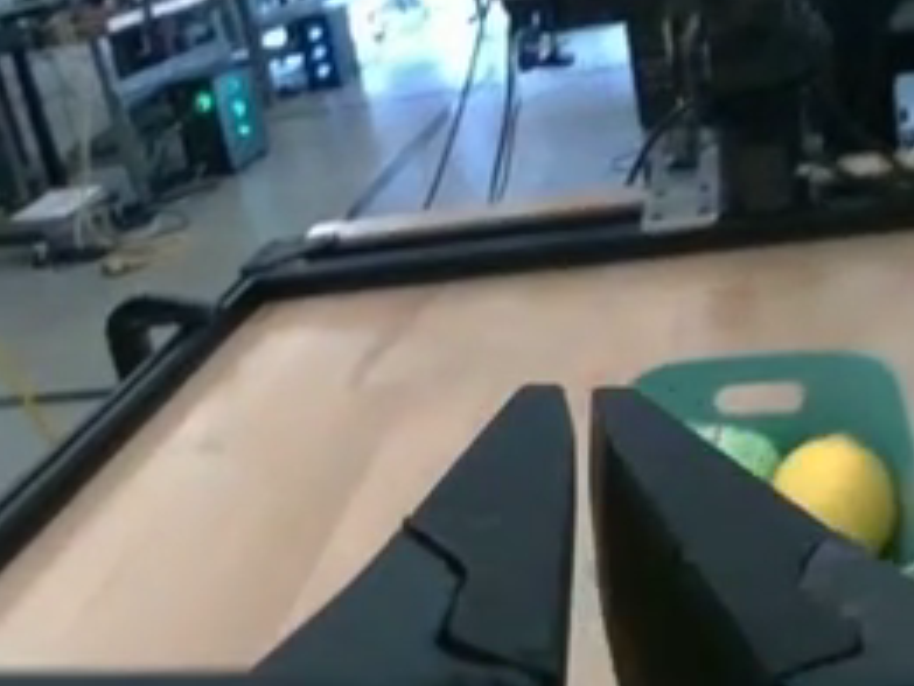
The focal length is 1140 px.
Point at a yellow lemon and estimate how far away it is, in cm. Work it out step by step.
Pixel: (835, 481)
Edges: (795, 451), (896, 520)
Apparent size = √((896 - 795)² + (520 - 451)²) = 122 px
True size ≈ 4.2 cm
Distance = focal length · true size / apparent size = 1140 · 4.2 / 122 = 39.2 cm
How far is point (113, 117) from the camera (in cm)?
478.2
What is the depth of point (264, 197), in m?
4.730
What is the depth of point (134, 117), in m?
4.963
